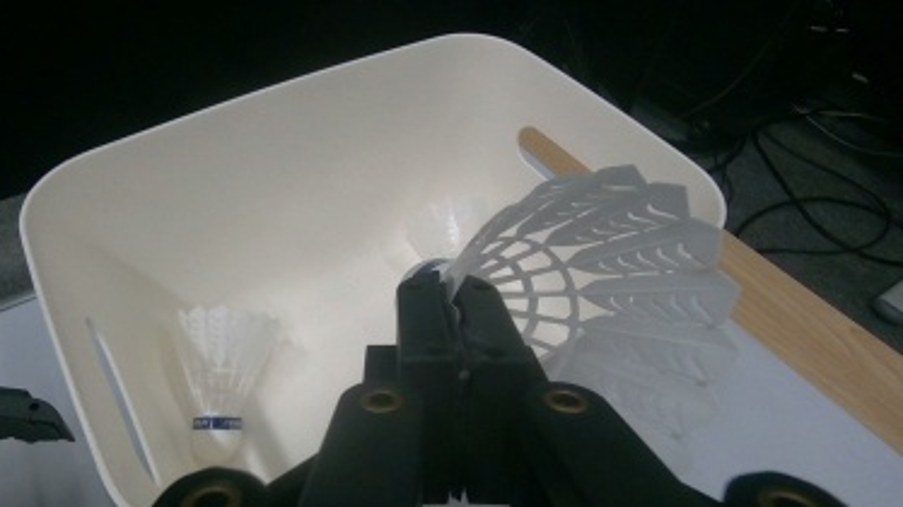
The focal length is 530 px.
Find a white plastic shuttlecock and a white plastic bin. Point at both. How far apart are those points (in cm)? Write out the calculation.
White plastic shuttlecock: pixel (225, 344), depth ≈ 28.0 cm
White plastic bin: pixel (269, 208), depth ≈ 30.7 cm
Offset across the image ≈ 7.8 cm
Depth offset = 30.7 - 28.0 = 2.7 cm
Distance = sqrt(offset across the image^2 + depth offset^2) = sqrt(7.8^2 + 2.7^2) = 8.3 cm
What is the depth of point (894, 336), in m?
1.13
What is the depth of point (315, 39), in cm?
124.0
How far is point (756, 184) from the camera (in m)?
1.42
